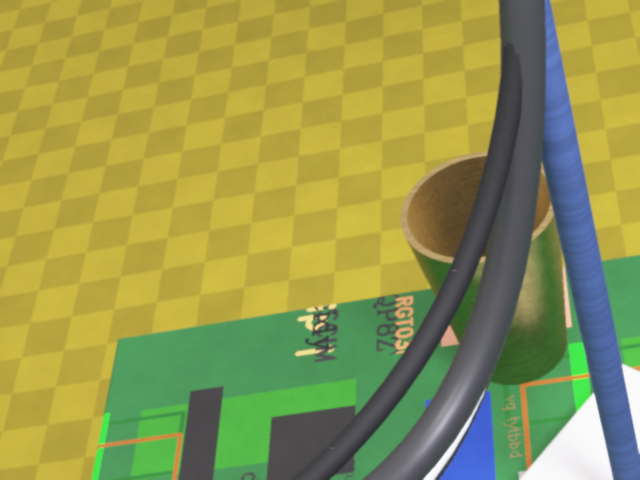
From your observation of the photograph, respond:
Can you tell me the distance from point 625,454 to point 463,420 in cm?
12.1

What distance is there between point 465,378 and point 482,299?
2.5 cm

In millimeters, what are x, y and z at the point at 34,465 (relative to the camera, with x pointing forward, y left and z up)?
(1620, 332, -262)

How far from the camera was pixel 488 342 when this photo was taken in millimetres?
428

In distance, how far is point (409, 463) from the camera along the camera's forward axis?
421 millimetres

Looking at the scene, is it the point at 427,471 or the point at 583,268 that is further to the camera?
the point at 583,268

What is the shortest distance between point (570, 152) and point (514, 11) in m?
0.058

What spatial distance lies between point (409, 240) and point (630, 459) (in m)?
0.131

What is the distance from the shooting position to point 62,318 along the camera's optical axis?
1.788m

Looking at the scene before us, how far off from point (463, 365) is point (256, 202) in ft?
4.669

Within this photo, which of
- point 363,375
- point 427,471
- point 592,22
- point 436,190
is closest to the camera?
point 427,471

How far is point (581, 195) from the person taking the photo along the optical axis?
1.429ft

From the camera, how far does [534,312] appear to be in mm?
603

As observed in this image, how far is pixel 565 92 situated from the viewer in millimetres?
409

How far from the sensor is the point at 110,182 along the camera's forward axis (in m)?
1.963

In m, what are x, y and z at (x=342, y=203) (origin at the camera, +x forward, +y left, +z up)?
(1.796, -0.029, 0.047)

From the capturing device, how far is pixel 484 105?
1857 mm

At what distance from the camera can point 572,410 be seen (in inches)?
24.44

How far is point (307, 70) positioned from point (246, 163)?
0.654ft

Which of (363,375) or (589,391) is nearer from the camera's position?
(589,391)

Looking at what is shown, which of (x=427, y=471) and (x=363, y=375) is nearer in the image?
(x=427, y=471)

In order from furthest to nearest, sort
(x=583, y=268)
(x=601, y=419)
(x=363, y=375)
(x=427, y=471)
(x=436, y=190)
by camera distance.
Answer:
(x=363, y=375), (x=436, y=190), (x=601, y=419), (x=583, y=268), (x=427, y=471)

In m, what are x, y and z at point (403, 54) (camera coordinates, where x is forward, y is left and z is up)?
(1.986, -0.119, 0.265)
